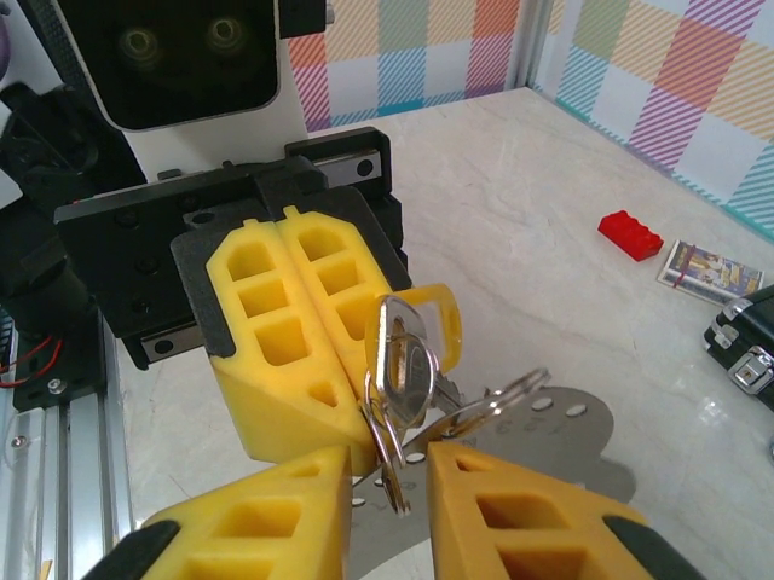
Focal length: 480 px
Does the ray from the fingers go within 3 cm of the silver key at pixel column 405, row 363? Answer yes or no.
Yes
does the yellow-headed key at pixel column 427, row 325 fall within 1 cm of gripper tips
Answer yes or no.
No
What's the forward offset of the silver key at pixel column 405, row 363 from the fingertips along the tool axis, in cm?
1.1 cm ahead.
